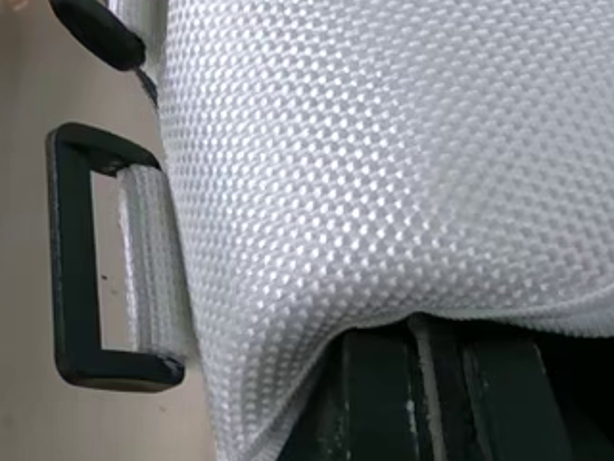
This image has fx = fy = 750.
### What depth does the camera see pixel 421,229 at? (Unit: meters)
around 0.069 m

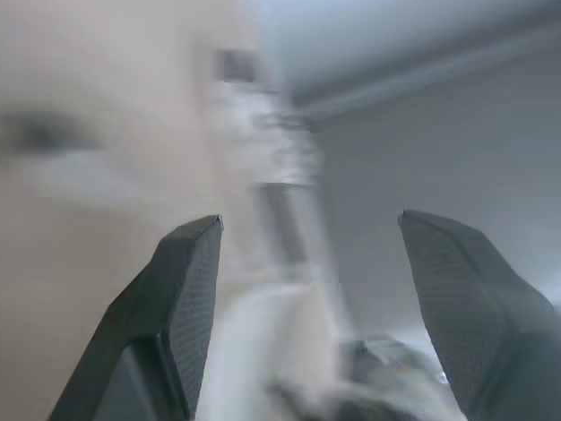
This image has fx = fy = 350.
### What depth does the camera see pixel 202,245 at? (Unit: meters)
around 0.079 m

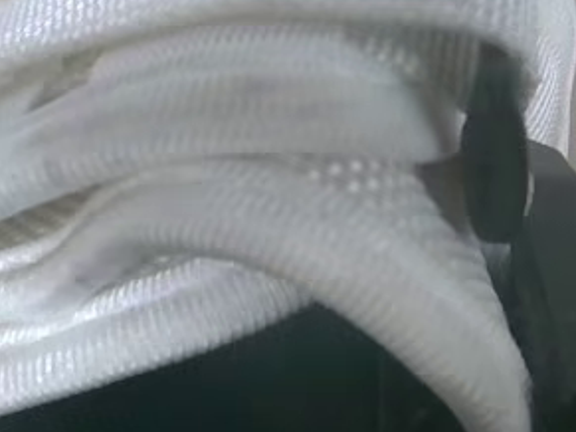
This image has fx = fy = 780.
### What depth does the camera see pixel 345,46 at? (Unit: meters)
around 0.063 m

